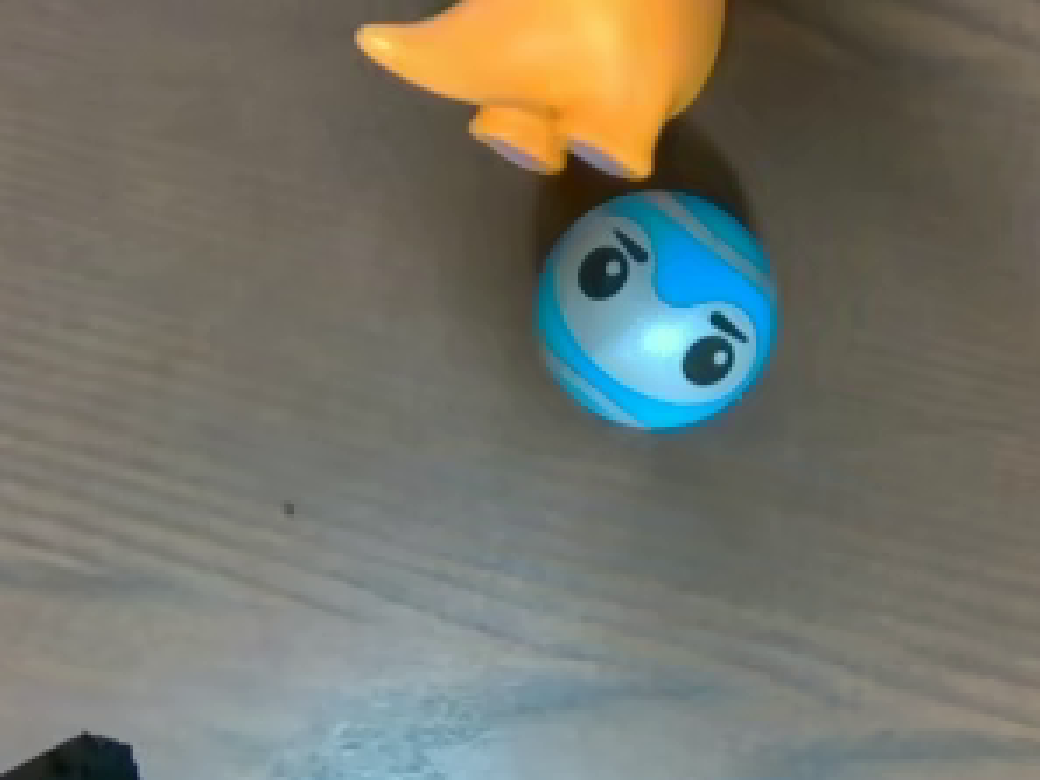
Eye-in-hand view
Depth of the orange dinosaur toy from the viewer? Tell me briefly.
Depth: 261 mm.
Depth of the blue face ball from the viewer? Tell me briefly.
Depth: 254 mm.
Roughly how far is the orange dinosaur toy at 576,47 from the blue face ball at 653,306 in the actual scene? Tell me briefly.
My estimate is 63 mm.
What's the minimum gripper opening that fits around the blue face ball? Tell me briefly.
I'd estimate 55 mm.
